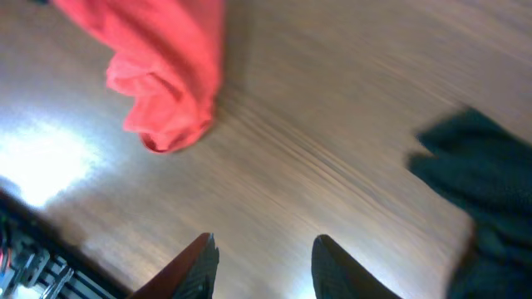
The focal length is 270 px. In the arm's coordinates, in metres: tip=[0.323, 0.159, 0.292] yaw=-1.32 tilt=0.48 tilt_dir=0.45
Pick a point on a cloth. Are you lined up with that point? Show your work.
Cloth: at (161, 33)
Going straight down, the gripper lands at: (285, 181)
Error right in the picture ≈ -0.162 m
Error up in the picture ≈ 0.197 m
Picture right, in the arm's axes = (cos(yaw), sin(yaw)) = (cos(-1.32), sin(-1.32)) = (0.248, -0.969)
Picture up, in the arm's axes = (-sin(yaw), cos(yaw)) = (0.969, 0.248)
Move = error right · picture right + error up · picture up = -0.162 · (0.248, -0.969) + 0.197 · (0.969, 0.248) = (0.151, 0.206) m
Target = tip + move = (0.323, 0.159) + (0.151, 0.206) = (0.474, 0.365) m
Distance to move = √(0.151² + 0.206²) = 0.255 m
Lined up (within 0.02 m)? 0.255 ≥ 0.02, so no
